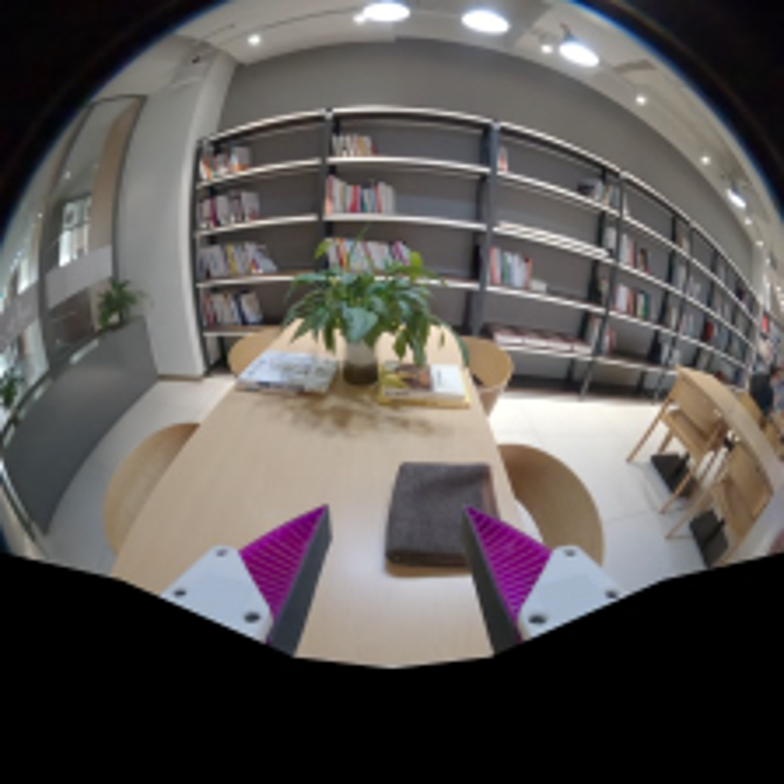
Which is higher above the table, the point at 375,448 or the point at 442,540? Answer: the point at 442,540
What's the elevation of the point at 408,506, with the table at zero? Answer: ~4.4 cm
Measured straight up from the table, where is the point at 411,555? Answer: ~3.1 cm
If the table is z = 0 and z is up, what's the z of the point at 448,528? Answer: ~4.3 cm
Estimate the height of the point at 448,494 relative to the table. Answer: ~4.3 cm
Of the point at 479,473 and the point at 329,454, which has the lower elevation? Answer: the point at 329,454
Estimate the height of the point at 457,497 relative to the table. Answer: ~4.1 cm
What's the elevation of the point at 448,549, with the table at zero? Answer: ~4.5 cm
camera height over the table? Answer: ~41.1 cm
